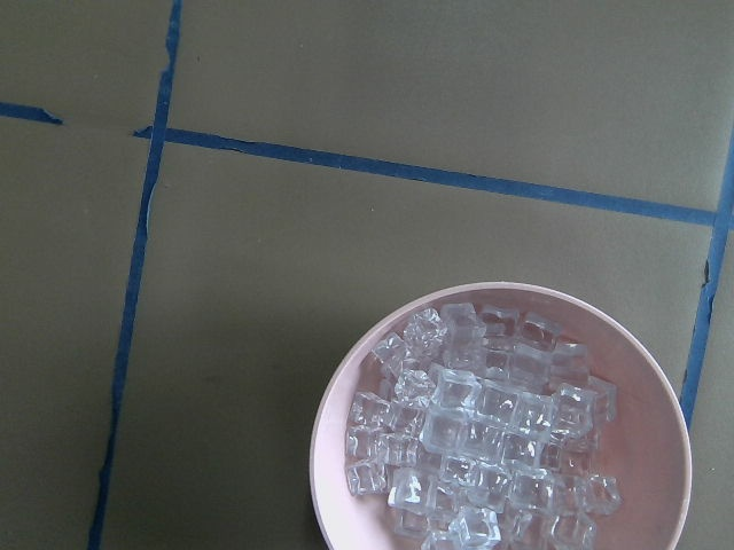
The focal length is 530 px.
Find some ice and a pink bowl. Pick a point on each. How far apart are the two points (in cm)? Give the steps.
Ice: pixel (365, 474), depth: about 33.6 cm
Pink bowl: pixel (646, 447), depth: about 30.6 cm
Difference across the image: about 16.5 cm
Depth difference = 33.6 - 30.6 = 3.0 cm
Straight-line distance = sqrt(difference across the image^2 + depth difference^2) = sqrt(16.5^2 + 3.0^2) = 16.8 cm
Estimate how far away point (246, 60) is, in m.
0.383
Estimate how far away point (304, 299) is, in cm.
38.5
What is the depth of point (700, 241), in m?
0.364
